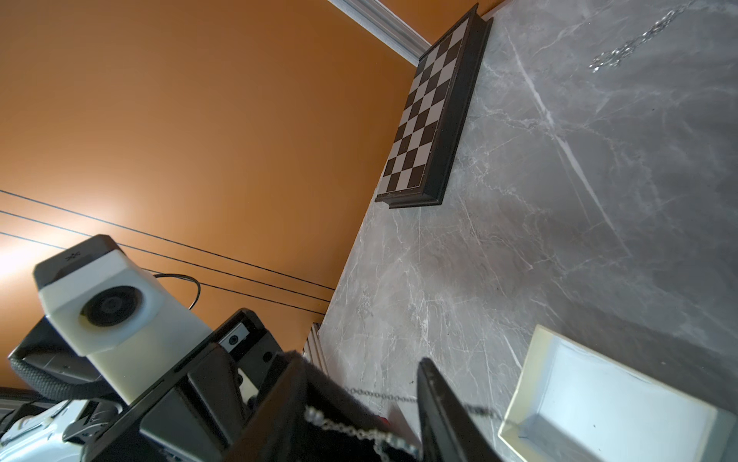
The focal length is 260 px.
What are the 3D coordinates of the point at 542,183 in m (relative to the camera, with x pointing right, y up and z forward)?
(0.185, 0.040, 0.263)

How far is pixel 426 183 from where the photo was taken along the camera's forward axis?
1.259 feet

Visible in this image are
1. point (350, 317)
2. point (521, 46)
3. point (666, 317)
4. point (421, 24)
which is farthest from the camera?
point (421, 24)

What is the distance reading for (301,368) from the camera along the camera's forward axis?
0.087 meters

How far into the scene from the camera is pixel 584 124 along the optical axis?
24.6cm

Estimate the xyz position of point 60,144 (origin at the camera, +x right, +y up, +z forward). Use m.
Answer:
(-0.569, 0.143, 0.487)

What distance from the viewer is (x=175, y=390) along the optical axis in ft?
0.450

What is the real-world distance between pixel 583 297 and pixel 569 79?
21.4cm

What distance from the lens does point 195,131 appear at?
1.807 ft

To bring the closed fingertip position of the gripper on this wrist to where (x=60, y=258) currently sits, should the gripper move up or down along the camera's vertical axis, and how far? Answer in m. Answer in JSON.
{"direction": "up", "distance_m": 0.036}

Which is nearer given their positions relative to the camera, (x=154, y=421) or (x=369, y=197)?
(x=154, y=421)

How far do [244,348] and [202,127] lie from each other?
52.9 centimetres

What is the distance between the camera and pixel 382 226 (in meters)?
0.543

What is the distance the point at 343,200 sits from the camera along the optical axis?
680mm

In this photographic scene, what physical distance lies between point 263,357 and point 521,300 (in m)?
0.232

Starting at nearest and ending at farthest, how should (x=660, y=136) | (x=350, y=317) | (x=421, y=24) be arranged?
(x=660, y=136)
(x=350, y=317)
(x=421, y=24)

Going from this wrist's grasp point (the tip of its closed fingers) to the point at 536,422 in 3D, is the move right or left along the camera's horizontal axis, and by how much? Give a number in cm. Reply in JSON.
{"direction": "right", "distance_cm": 13.9}

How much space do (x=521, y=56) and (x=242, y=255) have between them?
0.640 meters

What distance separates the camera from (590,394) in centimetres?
18.2

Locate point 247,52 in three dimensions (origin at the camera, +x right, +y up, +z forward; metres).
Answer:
(-0.243, 0.345, 0.554)

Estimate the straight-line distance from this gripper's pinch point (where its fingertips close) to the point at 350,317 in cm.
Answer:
46.0

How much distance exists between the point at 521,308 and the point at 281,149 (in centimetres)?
55.4

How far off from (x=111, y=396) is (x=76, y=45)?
1.964 feet

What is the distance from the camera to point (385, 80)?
657 mm

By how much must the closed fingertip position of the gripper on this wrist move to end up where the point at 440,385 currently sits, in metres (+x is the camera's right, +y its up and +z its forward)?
(0.024, 0.005, -0.017)

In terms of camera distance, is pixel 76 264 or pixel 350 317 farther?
pixel 350 317
